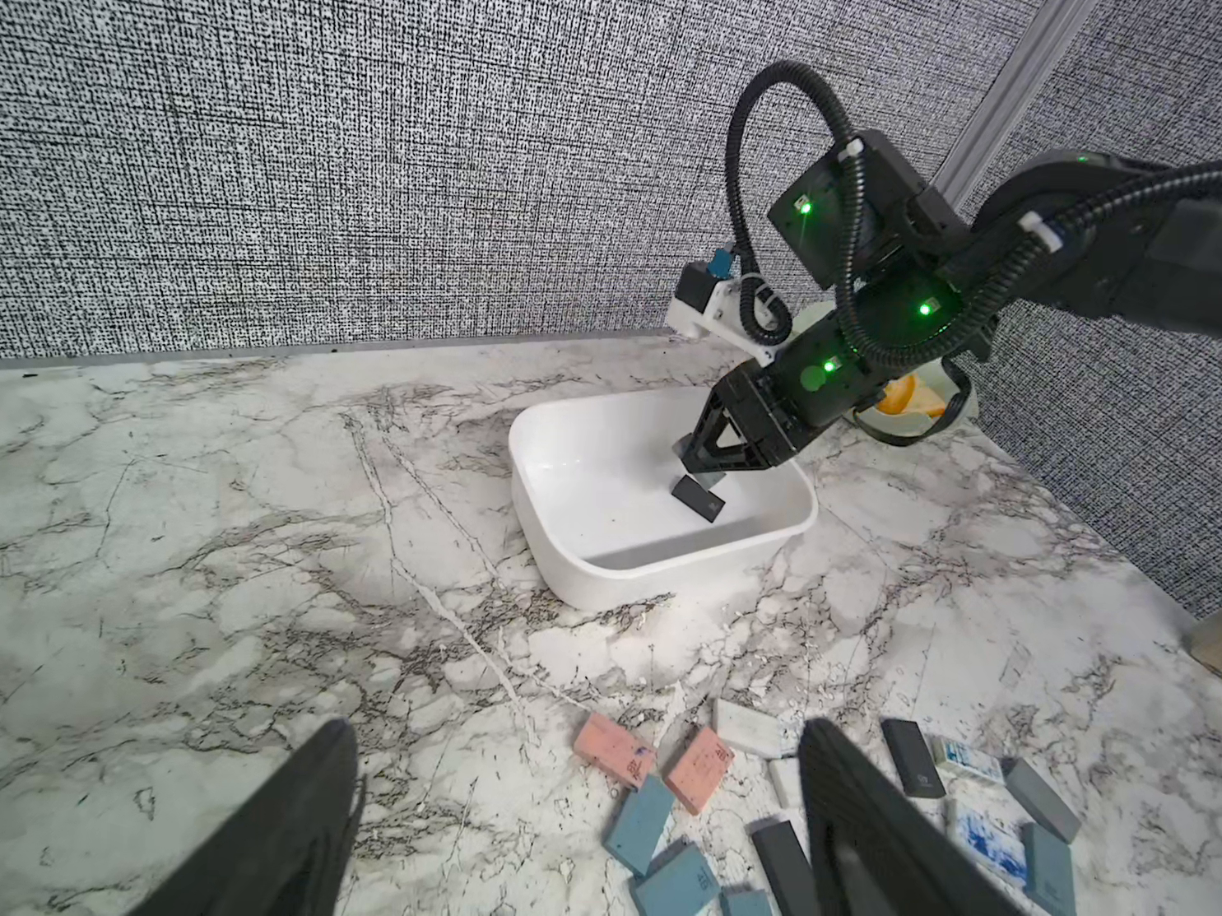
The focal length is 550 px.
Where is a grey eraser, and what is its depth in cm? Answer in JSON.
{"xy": [1040, 801], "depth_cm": 37.4}
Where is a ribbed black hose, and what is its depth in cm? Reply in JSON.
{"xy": [854, 187], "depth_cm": 28.5}
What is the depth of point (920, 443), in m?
0.653
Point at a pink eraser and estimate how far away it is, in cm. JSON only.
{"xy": [694, 777], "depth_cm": 33.3}
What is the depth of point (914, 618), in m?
0.469
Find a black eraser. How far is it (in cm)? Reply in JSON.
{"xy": [903, 736], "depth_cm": 38.3}
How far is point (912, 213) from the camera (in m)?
0.277
